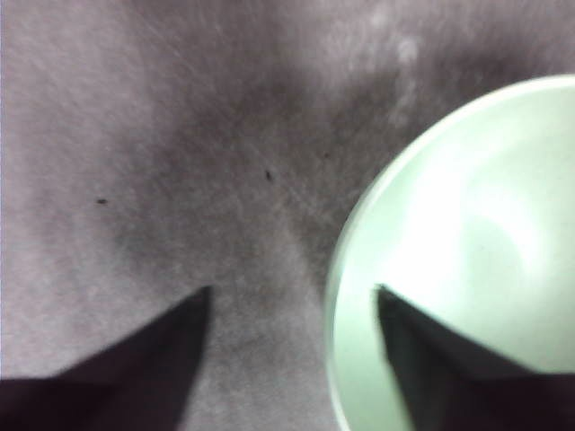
Operator: From the camera's point of view, is the spot at 95,371 or the spot at 292,127 farther away? Reply in plain English.
Robot: Checking the spot at 292,127 against the spot at 95,371, the farther from the camera turns out to be the spot at 292,127.
Operator: How far is the spot at 95,371 from the spot at 81,81? Reply in plain English.
Robot: The spot at 95,371 and the spot at 81,81 are 146 millimeters apart.
Operator: What distance separates the spot at 248,153 from the camera? Reply in plain English.
Robot: The distance between the lens and the spot at 248,153 is 187 millimeters.
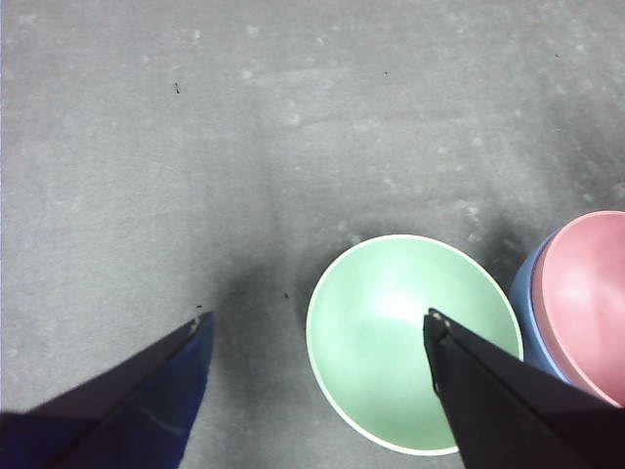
Operator: From the camera's point of view, is the spot at 354,79 or the spot at 209,333 farther away? Reply in plain English.
Robot: Checking the spot at 209,333 against the spot at 354,79, the farther from the camera turns out to be the spot at 354,79.
Operator: How far is the spot at 585,330 from the spot at 387,400? Reply in plain English.
Robot: The spot at 585,330 and the spot at 387,400 are 191 millimeters apart.
Operator: What distance separates the spot at 387,400 from the camera? Reply in plain English.
Robot: The distance between the lens and the spot at 387,400 is 329 millimeters.
